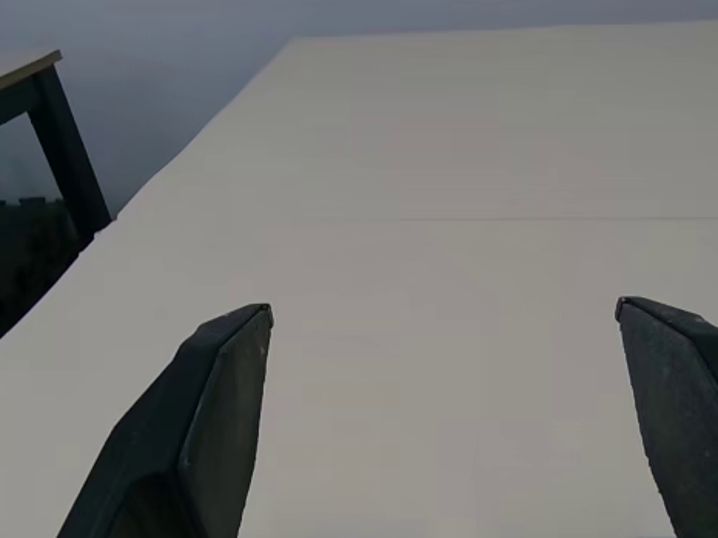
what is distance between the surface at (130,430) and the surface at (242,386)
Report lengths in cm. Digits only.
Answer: 2.4
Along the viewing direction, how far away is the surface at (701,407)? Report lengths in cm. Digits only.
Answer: 8.6
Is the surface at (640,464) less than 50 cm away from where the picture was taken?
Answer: Yes
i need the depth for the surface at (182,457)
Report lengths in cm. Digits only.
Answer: 7.9
